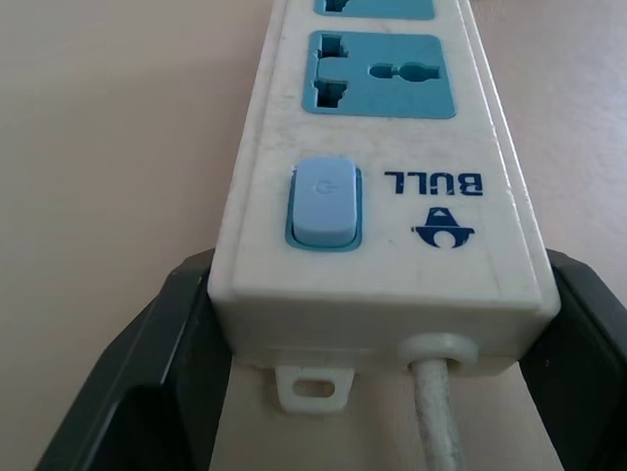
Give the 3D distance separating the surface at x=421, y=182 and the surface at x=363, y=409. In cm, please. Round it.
6
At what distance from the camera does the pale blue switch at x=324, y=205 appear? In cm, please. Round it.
8
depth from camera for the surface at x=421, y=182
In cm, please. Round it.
8
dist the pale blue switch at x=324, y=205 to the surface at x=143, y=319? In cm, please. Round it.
3
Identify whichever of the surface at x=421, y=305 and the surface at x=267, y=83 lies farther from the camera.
surface at x=267, y=83
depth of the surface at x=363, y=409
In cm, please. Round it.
11
